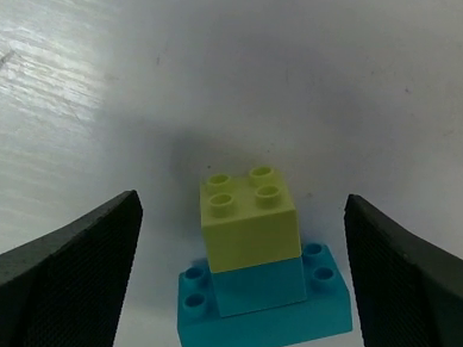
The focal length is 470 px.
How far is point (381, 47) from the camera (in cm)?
16.8
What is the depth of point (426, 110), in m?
0.18
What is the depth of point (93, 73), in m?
0.16
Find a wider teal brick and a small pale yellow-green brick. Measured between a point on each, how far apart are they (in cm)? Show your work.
Wider teal brick: at (263, 329), depth ≈ 16.7 cm
Small pale yellow-green brick: at (248, 211), depth ≈ 15.3 cm
Offset across the image ≈ 4.5 cm
Depth offset = 16.7 - 15.3 = 1.4 cm
Distance = √(offset across the image² + depth offset²) = √(4.5² + 1.4²) = 4.7 cm
